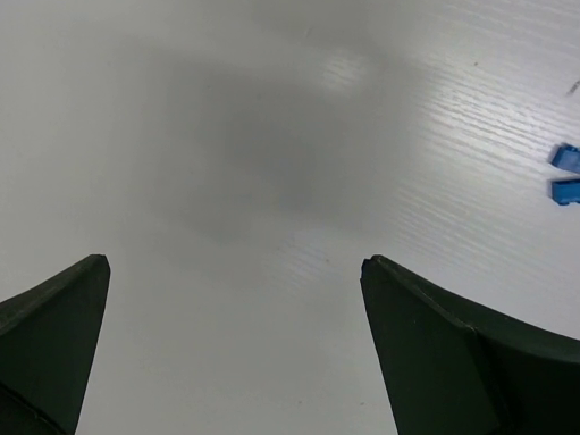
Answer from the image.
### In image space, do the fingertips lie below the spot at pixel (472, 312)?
No.

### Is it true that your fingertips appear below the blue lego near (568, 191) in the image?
Yes.

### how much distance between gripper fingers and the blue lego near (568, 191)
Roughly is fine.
My estimate: 0.18 metres.

